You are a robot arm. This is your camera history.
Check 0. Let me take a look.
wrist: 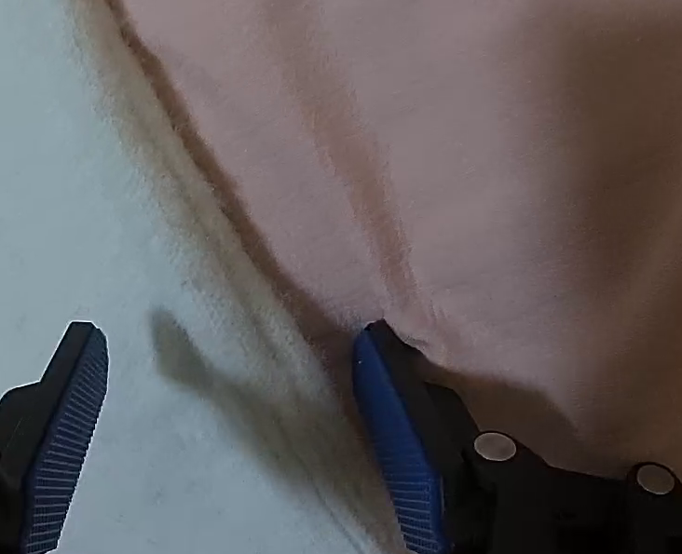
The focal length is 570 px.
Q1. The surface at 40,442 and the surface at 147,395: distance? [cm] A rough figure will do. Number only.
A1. 6

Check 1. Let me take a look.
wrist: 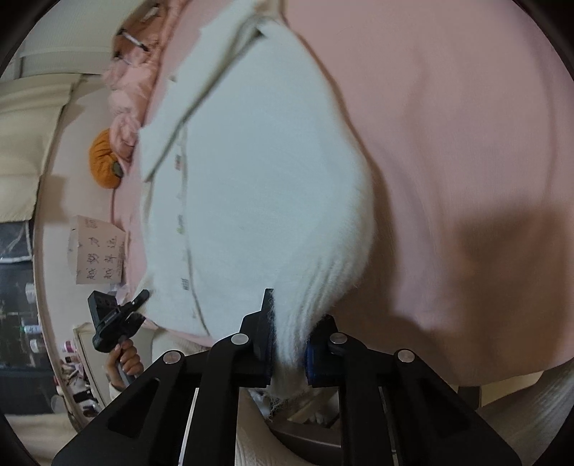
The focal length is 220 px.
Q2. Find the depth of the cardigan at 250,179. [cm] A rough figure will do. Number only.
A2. 17

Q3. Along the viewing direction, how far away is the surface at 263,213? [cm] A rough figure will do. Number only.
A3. 16

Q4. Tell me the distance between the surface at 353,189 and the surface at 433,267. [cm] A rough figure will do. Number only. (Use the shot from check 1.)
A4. 6

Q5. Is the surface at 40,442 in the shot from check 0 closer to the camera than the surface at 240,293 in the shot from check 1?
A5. Yes.

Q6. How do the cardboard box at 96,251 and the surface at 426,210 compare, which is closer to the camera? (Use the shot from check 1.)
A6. surface at 426,210

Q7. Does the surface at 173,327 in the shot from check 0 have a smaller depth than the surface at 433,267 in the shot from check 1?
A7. No.

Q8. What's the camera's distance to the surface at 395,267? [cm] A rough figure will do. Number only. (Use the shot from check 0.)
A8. 11

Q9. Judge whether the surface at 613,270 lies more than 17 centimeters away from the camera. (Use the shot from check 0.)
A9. No.

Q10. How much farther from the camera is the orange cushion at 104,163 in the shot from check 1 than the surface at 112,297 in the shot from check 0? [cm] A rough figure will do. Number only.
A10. 63

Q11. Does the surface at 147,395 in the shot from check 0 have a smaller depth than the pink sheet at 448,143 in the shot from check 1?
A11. No.

